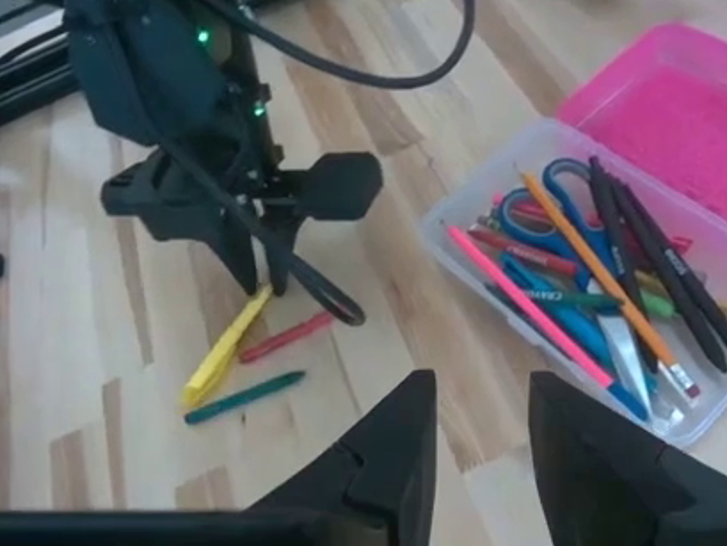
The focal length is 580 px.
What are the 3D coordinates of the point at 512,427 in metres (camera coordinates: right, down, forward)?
(0.091, 0.094, 0.341)

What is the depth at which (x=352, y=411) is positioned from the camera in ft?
1.24

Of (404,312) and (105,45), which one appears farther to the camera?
(404,312)

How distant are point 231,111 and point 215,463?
22.4 cm

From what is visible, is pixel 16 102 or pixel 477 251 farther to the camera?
pixel 16 102

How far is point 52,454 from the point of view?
43.3 centimetres

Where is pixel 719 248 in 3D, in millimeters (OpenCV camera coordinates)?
(221, -16, 337)

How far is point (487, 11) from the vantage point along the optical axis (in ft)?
1.79

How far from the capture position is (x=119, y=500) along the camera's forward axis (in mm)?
398

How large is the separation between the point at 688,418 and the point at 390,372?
18.4 centimetres

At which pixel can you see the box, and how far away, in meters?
(623,308), 0.333 meters

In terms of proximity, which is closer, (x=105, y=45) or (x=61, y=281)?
(x=105, y=45)

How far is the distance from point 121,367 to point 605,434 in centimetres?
44.0

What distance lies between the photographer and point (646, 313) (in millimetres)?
328

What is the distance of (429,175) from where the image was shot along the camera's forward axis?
463 millimetres

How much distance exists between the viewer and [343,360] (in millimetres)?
401

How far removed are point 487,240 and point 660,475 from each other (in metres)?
0.34

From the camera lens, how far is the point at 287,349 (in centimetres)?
41.9
